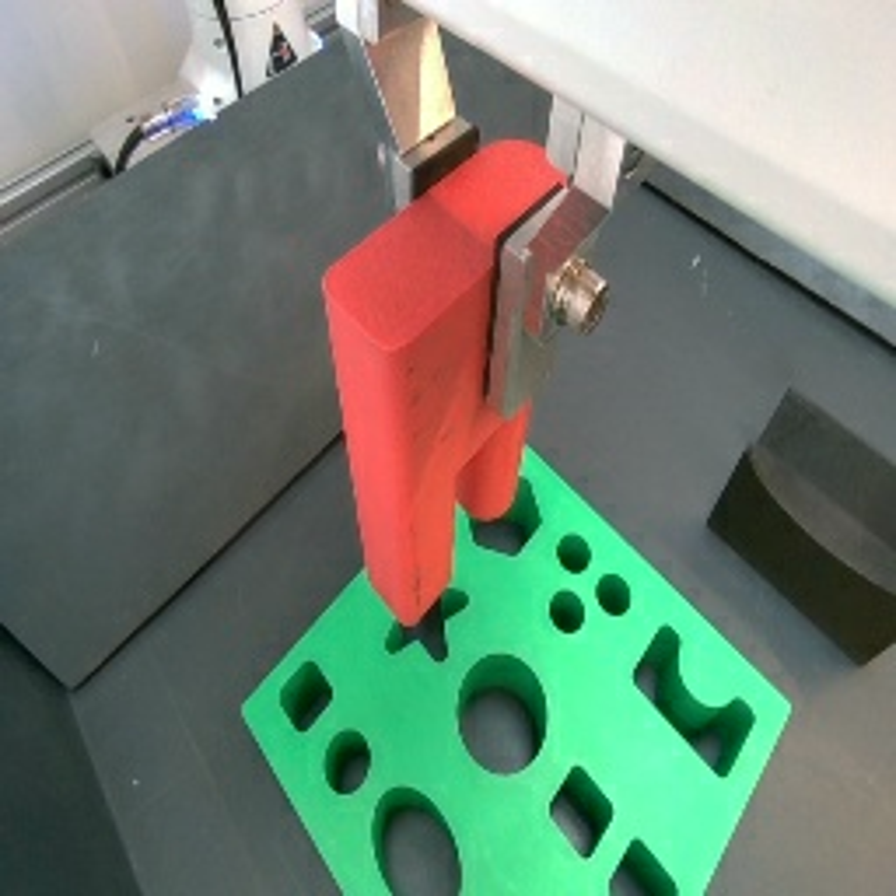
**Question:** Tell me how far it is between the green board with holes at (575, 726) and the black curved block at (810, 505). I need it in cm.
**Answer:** Approx. 21.4 centimeters.

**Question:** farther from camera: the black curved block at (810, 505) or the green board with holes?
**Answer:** The black curved block.

